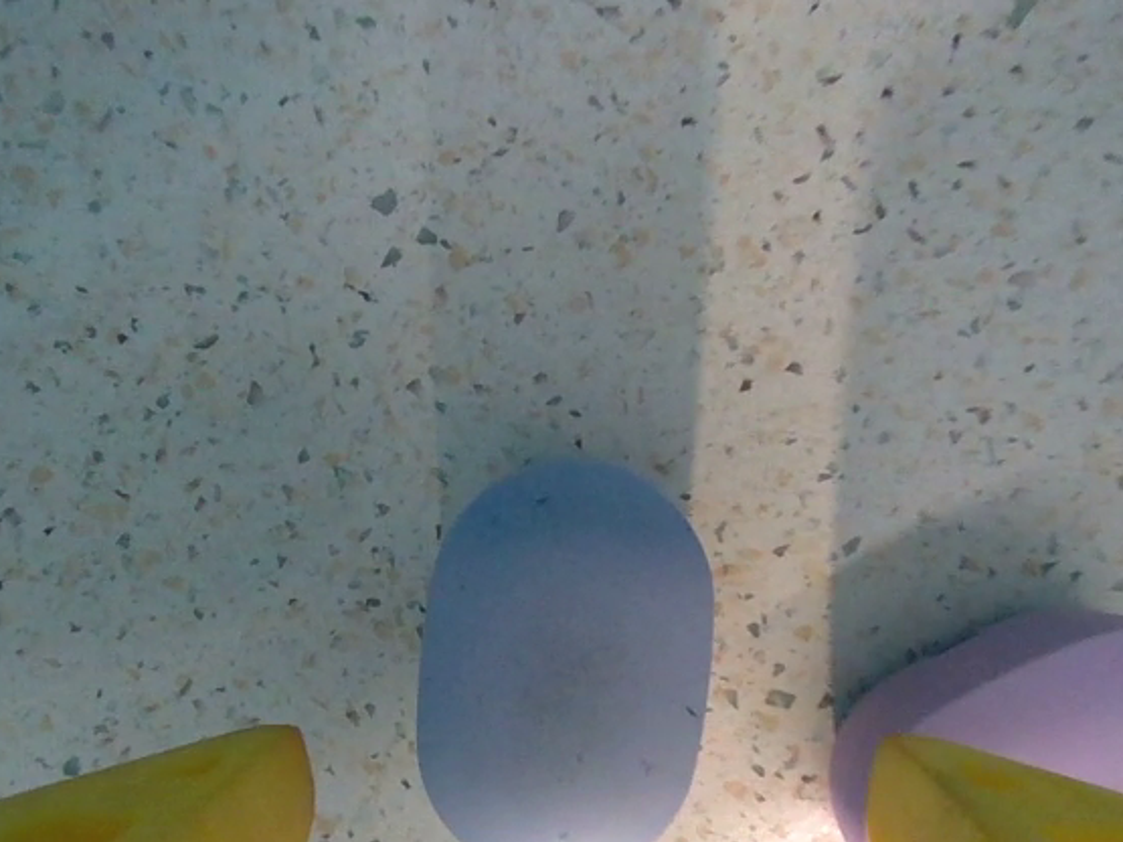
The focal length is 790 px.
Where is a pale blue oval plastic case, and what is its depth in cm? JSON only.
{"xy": [565, 666], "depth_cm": 10.6}
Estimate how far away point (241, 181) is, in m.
0.130
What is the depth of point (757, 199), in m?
0.129
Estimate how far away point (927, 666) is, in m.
0.121
